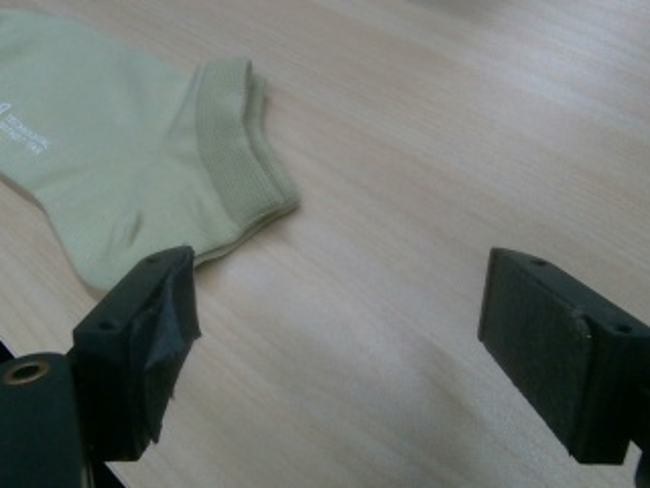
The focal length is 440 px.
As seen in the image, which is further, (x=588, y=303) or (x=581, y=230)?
(x=581, y=230)

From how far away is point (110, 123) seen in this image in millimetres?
176

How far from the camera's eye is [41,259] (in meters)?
0.146

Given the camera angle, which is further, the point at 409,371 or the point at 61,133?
the point at 61,133

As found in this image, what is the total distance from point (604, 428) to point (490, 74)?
15.3cm

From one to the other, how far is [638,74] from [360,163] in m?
0.119

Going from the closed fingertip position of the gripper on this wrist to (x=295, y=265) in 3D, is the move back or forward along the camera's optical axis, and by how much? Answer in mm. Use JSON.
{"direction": "forward", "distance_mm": 30}

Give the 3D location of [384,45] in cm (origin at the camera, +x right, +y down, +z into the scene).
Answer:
(2.6, -8.7, 19.4)

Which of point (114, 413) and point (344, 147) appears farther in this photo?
point (344, 147)

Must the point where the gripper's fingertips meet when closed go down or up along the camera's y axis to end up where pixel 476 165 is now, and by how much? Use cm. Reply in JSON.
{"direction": "up", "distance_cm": 3.5}

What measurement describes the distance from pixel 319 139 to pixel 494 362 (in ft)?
0.322

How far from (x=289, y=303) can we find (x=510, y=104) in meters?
0.117

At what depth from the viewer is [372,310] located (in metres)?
0.135

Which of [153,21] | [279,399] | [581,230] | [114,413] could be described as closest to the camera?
[114,413]

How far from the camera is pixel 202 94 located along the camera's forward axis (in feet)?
0.564

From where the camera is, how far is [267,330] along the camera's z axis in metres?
0.132

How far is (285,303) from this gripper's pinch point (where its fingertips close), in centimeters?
3.0

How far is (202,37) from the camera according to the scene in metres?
0.201

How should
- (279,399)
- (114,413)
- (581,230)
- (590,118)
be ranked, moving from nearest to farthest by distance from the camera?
(114,413) → (279,399) → (581,230) → (590,118)

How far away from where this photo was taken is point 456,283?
0.139 meters

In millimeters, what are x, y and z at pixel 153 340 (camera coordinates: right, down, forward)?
(-28, 16, 71)

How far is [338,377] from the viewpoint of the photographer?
12.5cm

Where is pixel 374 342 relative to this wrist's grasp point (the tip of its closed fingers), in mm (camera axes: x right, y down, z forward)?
(13, 22, 18)

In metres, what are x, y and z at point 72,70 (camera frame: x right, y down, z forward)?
(-0.115, -0.079, 0.194)

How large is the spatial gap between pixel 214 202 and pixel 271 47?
0.281 ft

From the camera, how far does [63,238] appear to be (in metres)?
0.149
